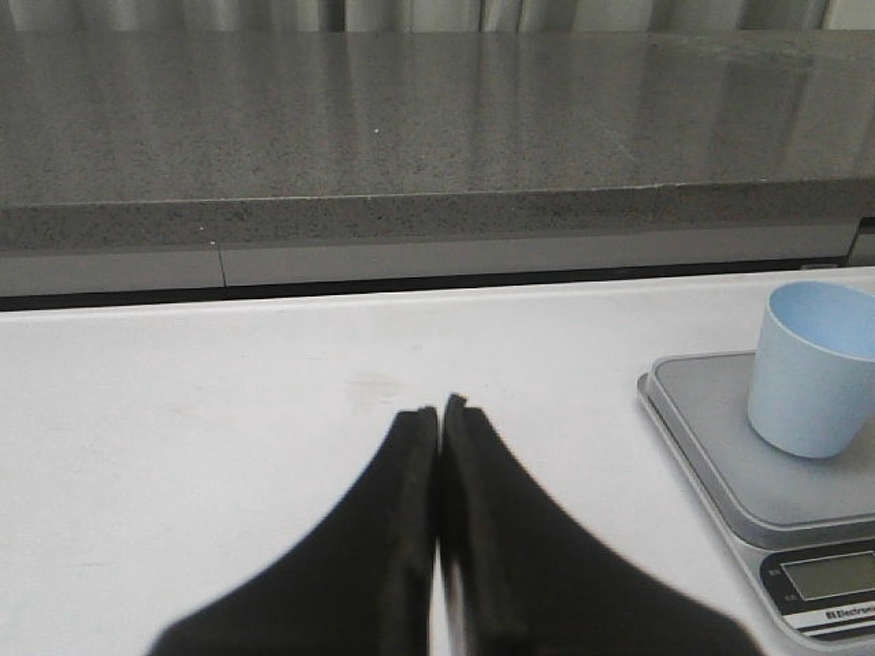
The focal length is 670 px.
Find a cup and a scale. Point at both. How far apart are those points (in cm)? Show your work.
Cup: at (812, 381), depth ≈ 35.3 cm
Scale: at (795, 518), depth ≈ 35.6 cm
Difference across the image ≈ 7.3 cm
Depth difference = 35.6 - 35.3 = 0.3 cm
Distance = √(difference across the image² + depth difference²) = √(7.3² + 0.3²) = 7.3 cm
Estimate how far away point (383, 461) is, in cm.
10.1
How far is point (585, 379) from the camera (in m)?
0.506
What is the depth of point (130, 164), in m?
0.589
